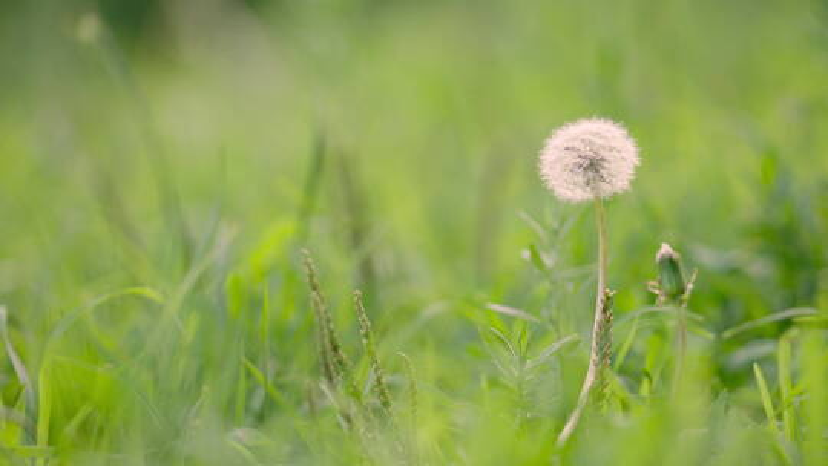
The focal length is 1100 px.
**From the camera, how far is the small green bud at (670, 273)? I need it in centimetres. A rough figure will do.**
The camera is 45 cm from the small green bud at (670, 273).

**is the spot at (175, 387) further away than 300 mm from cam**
yes

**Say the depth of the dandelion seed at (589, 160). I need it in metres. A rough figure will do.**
Depth: 0.47 m.

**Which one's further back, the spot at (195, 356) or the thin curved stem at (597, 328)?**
Farther: the spot at (195, 356)

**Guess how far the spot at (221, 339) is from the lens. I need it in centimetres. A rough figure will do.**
It's about 61 cm away.

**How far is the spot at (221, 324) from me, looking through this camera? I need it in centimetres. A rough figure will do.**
About 62 cm.

